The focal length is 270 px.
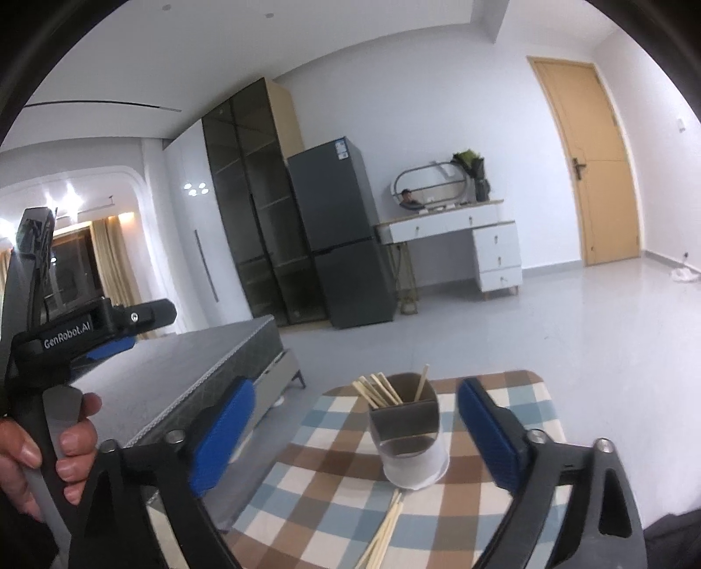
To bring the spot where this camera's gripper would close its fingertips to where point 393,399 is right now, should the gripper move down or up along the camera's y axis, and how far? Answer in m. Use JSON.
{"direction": "down", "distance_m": 0.114}

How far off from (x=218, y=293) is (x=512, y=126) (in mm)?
3183

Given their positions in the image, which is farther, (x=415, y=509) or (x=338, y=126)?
(x=338, y=126)

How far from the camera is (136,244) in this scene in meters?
2.764

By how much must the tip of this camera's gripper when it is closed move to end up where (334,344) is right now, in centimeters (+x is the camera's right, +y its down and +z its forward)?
(-16.1, 24.8, 176.0)

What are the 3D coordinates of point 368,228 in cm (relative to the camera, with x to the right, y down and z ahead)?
(7.3, -52.2, 180.9)

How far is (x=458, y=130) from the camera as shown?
71.75 inches

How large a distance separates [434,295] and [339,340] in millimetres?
940

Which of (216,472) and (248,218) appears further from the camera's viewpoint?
(248,218)

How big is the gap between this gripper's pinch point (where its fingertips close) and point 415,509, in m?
0.362

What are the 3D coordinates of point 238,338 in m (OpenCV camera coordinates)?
(-0.534, 0.158, 1.126)

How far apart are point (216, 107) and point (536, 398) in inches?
117.28

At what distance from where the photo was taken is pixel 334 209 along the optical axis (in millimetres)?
1810

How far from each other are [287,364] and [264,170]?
5.185 ft

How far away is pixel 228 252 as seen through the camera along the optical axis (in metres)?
2.263

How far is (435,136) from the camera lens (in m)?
1.895

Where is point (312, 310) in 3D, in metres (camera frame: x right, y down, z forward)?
(-0.383, 0.059, 2.253)

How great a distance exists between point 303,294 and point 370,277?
62.4 cm

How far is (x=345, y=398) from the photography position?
2.255 ft

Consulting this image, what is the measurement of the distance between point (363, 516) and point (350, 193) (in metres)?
1.794

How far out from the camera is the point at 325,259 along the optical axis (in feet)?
6.414

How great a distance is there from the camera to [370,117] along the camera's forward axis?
1.963m

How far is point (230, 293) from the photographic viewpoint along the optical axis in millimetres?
2416

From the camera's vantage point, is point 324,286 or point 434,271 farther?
point 434,271

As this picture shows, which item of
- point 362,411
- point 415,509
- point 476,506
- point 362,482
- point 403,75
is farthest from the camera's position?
point 403,75

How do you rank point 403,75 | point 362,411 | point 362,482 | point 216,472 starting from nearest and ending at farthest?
point 216,472 < point 362,482 < point 362,411 < point 403,75

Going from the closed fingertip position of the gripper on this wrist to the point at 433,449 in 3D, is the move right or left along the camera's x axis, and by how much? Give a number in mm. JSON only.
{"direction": "right", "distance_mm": 109}
